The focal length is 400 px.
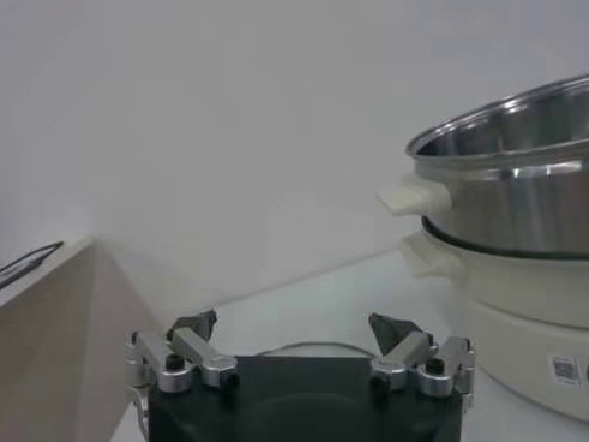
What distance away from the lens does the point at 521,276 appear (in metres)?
0.284

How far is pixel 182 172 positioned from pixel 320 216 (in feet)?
0.821

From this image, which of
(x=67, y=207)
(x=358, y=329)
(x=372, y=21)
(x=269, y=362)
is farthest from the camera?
(x=67, y=207)

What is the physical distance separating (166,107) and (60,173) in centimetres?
22.3

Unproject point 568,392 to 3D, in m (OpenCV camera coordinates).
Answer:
(0.204, 0.127, 0.299)

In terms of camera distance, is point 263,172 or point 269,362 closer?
point 269,362

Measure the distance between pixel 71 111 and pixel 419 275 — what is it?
24.04 inches

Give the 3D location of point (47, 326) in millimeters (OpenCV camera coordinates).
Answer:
(-482, 204, 744)

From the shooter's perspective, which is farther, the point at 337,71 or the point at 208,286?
the point at 208,286

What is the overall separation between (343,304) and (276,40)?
16.63 inches

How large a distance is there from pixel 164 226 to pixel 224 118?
0.716ft

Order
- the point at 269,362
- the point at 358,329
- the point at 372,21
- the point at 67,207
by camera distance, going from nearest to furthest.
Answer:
the point at 269,362
the point at 358,329
the point at 372,21
the point at 67,207

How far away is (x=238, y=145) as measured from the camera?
661 millimetres

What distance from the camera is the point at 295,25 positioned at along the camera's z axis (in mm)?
617

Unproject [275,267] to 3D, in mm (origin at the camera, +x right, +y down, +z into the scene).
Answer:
(-35, 84, 717)

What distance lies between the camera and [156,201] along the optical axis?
2.242 feet

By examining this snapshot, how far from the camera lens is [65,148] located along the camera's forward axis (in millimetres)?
658

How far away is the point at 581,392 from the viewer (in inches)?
11.46

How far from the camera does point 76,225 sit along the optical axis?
27.26 inches

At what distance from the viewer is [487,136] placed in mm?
450

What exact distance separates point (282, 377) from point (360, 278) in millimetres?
507

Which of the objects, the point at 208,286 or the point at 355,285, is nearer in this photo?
the point at 355,285

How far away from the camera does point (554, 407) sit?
31.6cm
